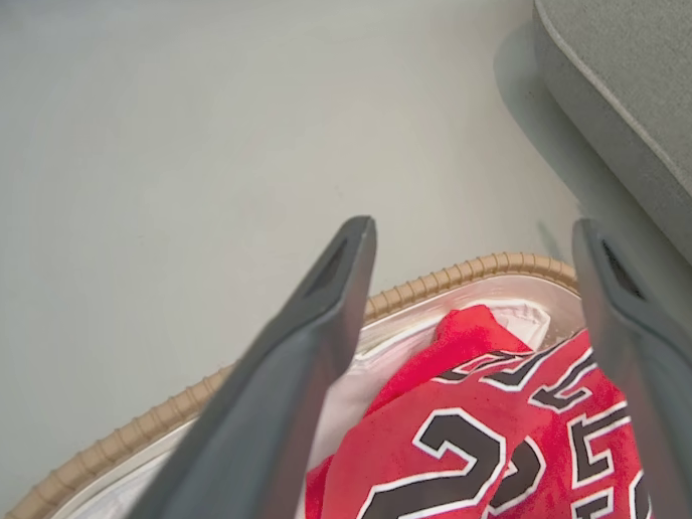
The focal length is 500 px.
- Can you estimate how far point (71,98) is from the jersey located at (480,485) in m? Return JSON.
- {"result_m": 0.409}
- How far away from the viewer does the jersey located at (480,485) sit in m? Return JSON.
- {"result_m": 0.214}
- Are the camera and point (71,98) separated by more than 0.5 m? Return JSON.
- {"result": false}
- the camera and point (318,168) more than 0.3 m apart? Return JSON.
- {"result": true}
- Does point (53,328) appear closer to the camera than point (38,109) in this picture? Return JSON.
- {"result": true}
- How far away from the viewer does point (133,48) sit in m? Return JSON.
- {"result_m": 0.448}
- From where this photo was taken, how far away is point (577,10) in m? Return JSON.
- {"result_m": 0.335}
